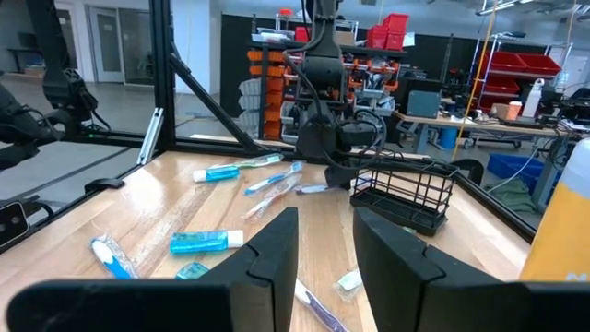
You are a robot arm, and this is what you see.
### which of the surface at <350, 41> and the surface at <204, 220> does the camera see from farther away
surface at <350, 41>

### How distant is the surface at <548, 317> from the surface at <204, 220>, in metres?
0.46

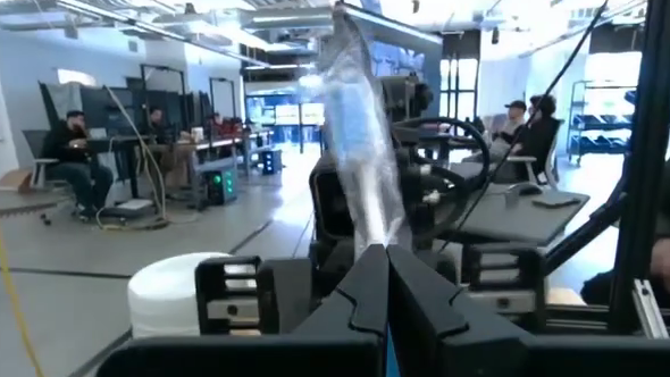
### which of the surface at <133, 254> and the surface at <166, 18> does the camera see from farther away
surface at <166, 18>

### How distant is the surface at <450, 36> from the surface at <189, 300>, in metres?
5.29

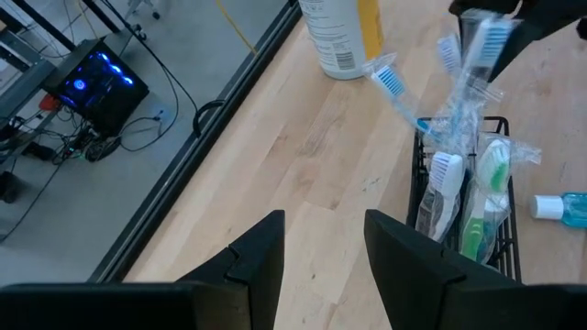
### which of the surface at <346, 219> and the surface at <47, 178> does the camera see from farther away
surface at <47, 178>

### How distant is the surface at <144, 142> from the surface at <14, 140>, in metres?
0.98

